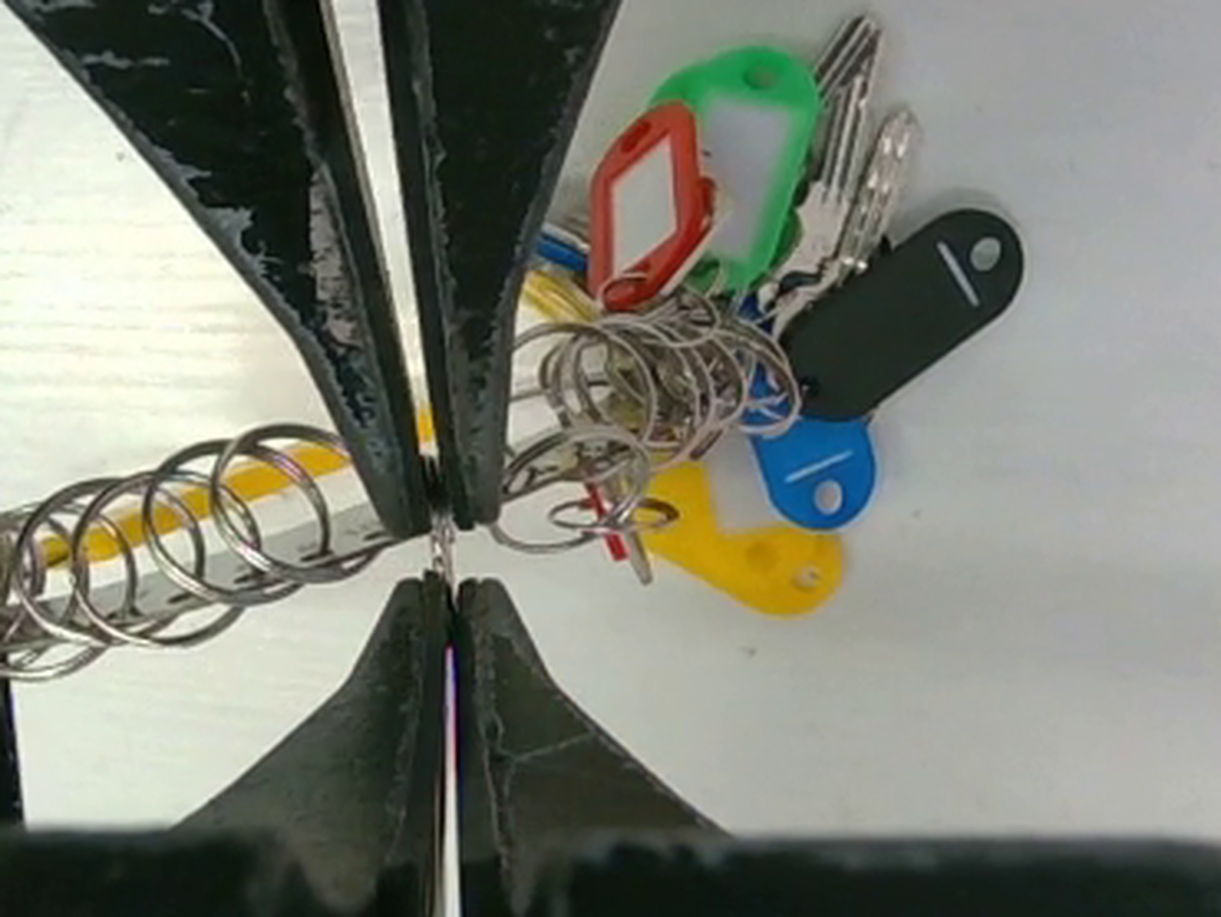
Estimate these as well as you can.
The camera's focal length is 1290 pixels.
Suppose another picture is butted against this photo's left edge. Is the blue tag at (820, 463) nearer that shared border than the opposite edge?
no

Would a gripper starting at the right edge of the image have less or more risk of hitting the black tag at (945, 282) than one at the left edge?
more

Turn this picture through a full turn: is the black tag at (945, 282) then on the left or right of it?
right

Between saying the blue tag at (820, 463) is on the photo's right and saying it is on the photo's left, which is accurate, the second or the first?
the first

